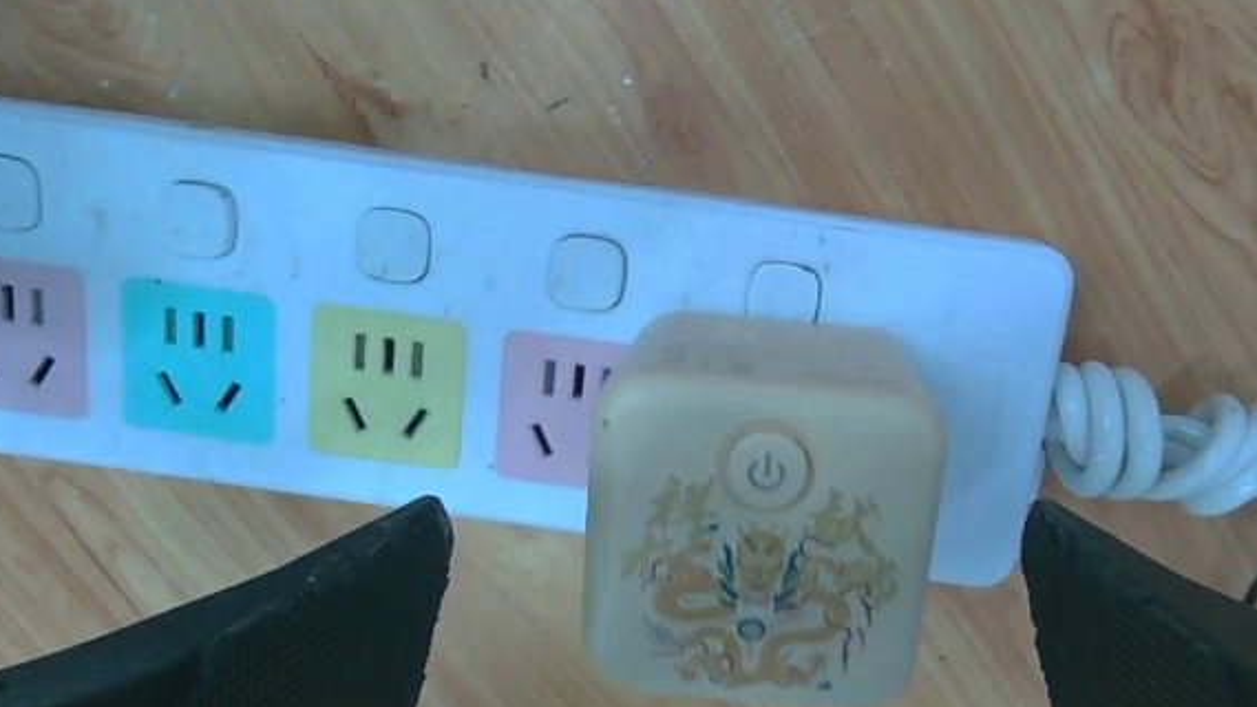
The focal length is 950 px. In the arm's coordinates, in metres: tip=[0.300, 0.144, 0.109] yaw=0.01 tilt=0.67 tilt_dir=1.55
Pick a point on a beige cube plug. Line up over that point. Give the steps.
Beige cube plug: at (769, 447)
Spot straight below the gripper: (734, 515)
Gap right in the image ≈ 0.005 m
Gap up in the image ≈ 0.012 m
Image right, in the arm's axes = (cos(yaw), sin(yaw)) = (cos(0.01), sin(0.01)) = (1.000, 0.010)
Image up, in the arm's axes = (-sin(yaw), cos(yaw)) = (-0.010, 1.000)
Move = gap right × image right + gap up × image up = 0.005 × (1.000, 0.010) + 0.012 × (-0.010, 1.000) = (0.005, 0.012) m
Goal = tip + move = (0.300, 0.144) + (0.005, 0.012) = (0.305, 0.156) m
Distance to move = √(0.005² + 0.012²) = 0.013 m
Lined up before the move (within 0.02 m)? 0.013 < 0.02, so yes
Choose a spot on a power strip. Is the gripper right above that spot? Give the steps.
Power strip: at (157, 297)
Spot straight below the gripper: (734, 515)
Gap right in the image ≈ -0.126 m
Gap up in the image ≈ 0.029 m
Image right, in the arm's axes = (cos(yaw), sin(yaw)) = (cos(0.01), sin(0.01)) = (1.000, 0.010)
Image up, in the arm's axes = (-sin(yaw), cos(yaw)) = (-0.010, 1.000)
Move = gap right × image right + gap up × image up = -0.126 × (1.000, 0.010) + 0.029 × (-0.010, 1.000) = (-0.126, 0.028) m
Goal = tip + move = (0.300, 0.144) + (-0.126, 0.028) = (0.174, 0.172) m
Distance to move = √((-0.126)² + 0.028²) = 0.129 m
Lined up (within 0.02 m)? 0.129 ≥ 0.02, so no
